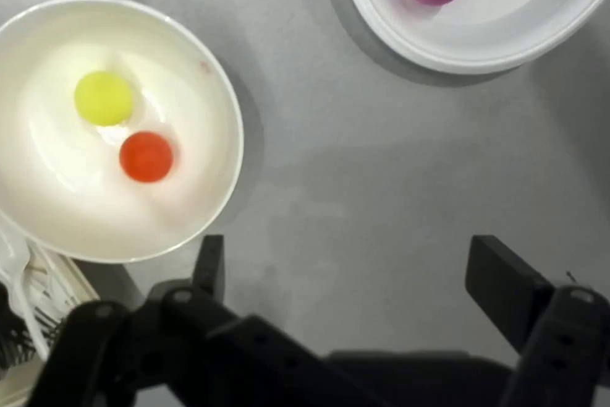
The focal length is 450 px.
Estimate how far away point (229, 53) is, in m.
0.349
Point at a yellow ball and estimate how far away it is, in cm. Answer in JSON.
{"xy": [104, 98], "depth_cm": 32.3}
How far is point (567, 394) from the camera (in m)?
0.076
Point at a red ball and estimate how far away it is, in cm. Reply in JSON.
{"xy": [146, 157], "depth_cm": 34.1}
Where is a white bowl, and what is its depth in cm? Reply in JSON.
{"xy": [13, 216], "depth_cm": 31.2}
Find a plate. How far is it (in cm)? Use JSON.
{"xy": [451, 64], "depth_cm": 34.4}
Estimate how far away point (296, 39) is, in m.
0.350
